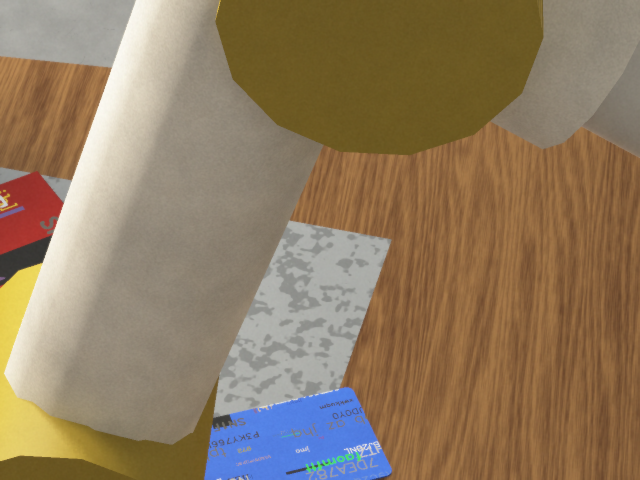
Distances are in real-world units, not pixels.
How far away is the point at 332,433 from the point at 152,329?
0.280m

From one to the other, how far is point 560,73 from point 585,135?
49.3 centimetres

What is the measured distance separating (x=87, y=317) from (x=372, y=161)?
420mm

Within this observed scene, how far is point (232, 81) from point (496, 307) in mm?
416

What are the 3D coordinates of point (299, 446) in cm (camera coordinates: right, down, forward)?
(-0.9, 8.8, 91.7)

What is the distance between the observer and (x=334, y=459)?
912 mm

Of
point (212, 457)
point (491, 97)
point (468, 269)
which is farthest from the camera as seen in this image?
point (468, 269)

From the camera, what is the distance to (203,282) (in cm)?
64.2

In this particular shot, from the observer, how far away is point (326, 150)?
3.500ft

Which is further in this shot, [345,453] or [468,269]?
[468,269]

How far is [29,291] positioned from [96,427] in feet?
0.245

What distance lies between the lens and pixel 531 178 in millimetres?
1054

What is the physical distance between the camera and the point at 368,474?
35.66 inches

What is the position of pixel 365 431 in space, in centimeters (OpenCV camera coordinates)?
(1.9, 8.2, 92.4)

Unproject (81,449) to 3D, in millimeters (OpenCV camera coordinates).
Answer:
(-75, 66, 677)

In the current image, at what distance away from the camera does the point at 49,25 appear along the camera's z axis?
2.727 meters

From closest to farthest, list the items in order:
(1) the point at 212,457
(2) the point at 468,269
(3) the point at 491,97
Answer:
(3) the point at 491,97
(1) the point at 212,457
(2) the point at 468,269

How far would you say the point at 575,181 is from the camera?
1053 mm

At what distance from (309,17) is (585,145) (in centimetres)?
52.1

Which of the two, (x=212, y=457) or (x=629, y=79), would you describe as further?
(x=212, y=457)

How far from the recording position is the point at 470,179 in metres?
1.052

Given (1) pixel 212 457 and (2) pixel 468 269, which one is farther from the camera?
(2) pixel 468 269

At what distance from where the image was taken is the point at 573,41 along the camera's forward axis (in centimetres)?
58.8
